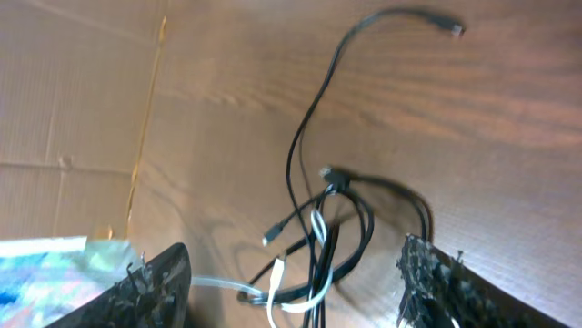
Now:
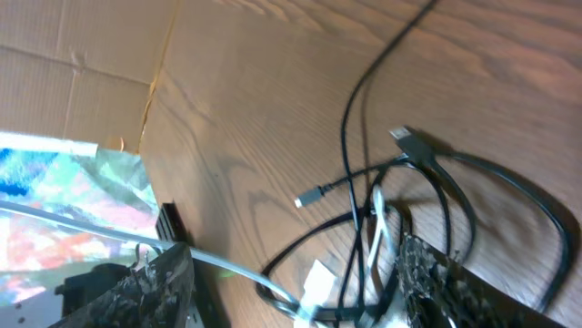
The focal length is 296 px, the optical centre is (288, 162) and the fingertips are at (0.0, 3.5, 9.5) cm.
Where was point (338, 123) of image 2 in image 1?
[286, 173]
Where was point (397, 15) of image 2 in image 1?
[309, 92]
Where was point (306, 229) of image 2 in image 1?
[274, 256]
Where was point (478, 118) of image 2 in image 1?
[367, 151]
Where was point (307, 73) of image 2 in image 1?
[258, 141]
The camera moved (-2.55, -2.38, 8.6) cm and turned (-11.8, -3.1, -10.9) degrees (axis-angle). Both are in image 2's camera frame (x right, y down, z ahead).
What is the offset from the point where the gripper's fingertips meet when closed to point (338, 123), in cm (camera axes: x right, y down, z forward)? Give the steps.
Match in image 1: (286, 173)
Lens distortion: small
With the camera's turn undone = (286, 173) rotated by (11.8, 3.1, 10.9) degrees = (306, 113)
Parallax in x = 306 − 338 = -32 px
Pixels from centre = 306 − 288 = 18 px
Depth = (focal length × move right − pixels from centre × move ahead) ÷ parallax = (296 × (-2.55) − 18 × 8.6) ÷ (-32) = (-754.8 − 154.8) ÷ (-32) = -909.6 ÷ (-32) = 28.4 cm
Right of the camera = (x − centre x) × depth ÷ focal length = (338 − 288) × 28.4 ÷ 296 = 4.8 cm
Down from the camera = (y − centre y) × depth ÷ focal length = (123 − 162) × 28.4 ÷ 296 = -3.7 cm
Offset = (right, down, depth) − fingertips = (4.8, -3.7, 28.4) − (0.0, 3.5, 9.5) = (4.8, -7.2, 18.9) cm
Between the fingers? no
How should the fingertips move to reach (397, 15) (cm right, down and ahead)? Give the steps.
Match in image 1: (309, 92)
Lens distortion: small
With the camera's turn undone = (309, 92) rotated by (11.8, 3.1, 10.9) degrees = (347, 30)
Parallax in x = 347 − 397 = -50 px
Pixels from centre = 347 − 288 = 59 px
Depth = (focal length × move right − pixels from centre × move ahead) ÷ parallax = (296 × (-2.55) − 59 × 8.6) ÷ (-50) = (-754.8 − 507.4) ÷ (-50) = -1262.2 ÷ (-50) = 25.2 cm
Right of the camera = (x − centre x) × depth ÷ focal length = (397 − 288) × 25.2 ÷ 296 = 9.3 cm
Down from the camera = (y − centre y) × depth ÷ focal length = (15 − 162) × 25.2 ÷ 296 = -12.5 cm
Offset = (right, down, depth) − fingertips = (9.3, -12.5, 25.2) − (0.0, 3.5, 9.5) = (9.3, -16.0, 15.7) cm
Between the fingers? no
